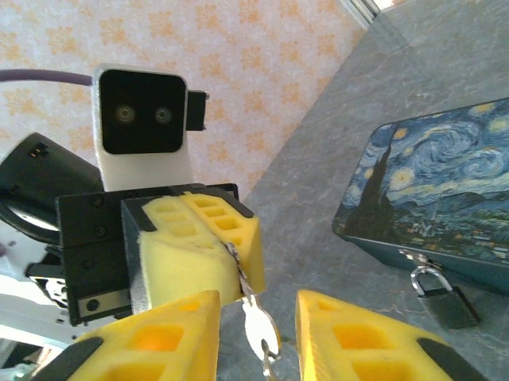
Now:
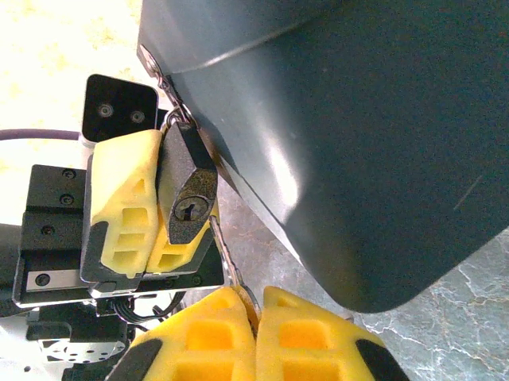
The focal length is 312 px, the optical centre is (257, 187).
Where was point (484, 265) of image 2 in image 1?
out of view
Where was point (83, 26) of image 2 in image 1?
[201, 56]
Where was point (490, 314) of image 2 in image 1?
out of view
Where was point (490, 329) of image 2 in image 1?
out of view
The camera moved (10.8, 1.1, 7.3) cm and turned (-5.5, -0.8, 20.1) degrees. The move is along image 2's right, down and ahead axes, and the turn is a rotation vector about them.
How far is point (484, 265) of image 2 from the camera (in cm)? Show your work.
Match in image 1: out of view, so can't triangulate
Depth ≈ 12.4 cm
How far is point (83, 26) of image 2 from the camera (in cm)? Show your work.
Match in image 1: (201, 56)
Lens distortion: small
With the camera's turn undone = (201, 56) rotated by (5.5, 0.8, -20.1) degrees = (155, 48)
Disparity in x = 155 - 83 = 72 px
Pixels from centre = 155 - 257 = -102 px
Depth = (focal length * move right - pixels from centre * move ahead) / disparity = (312 * 10.8 - (-102) * 7.3) / 72 = (3369.6 - (-744.6)) / 72 = 4114.2 / 72 = 57.1 cm
